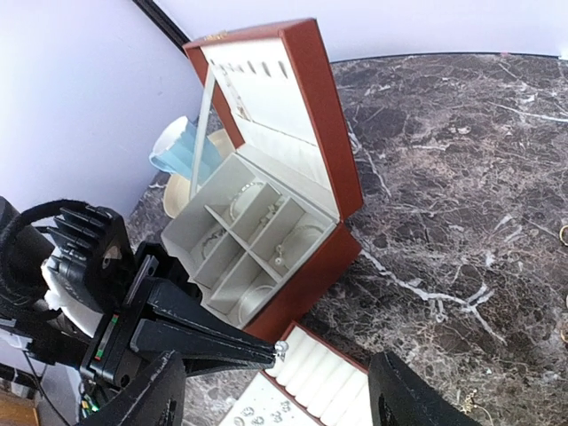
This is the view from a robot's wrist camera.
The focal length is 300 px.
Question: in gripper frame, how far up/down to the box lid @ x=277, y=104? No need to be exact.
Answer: up 6 cm

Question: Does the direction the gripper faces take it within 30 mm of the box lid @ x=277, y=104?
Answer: no

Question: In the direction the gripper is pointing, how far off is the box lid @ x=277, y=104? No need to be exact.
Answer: 23 cm

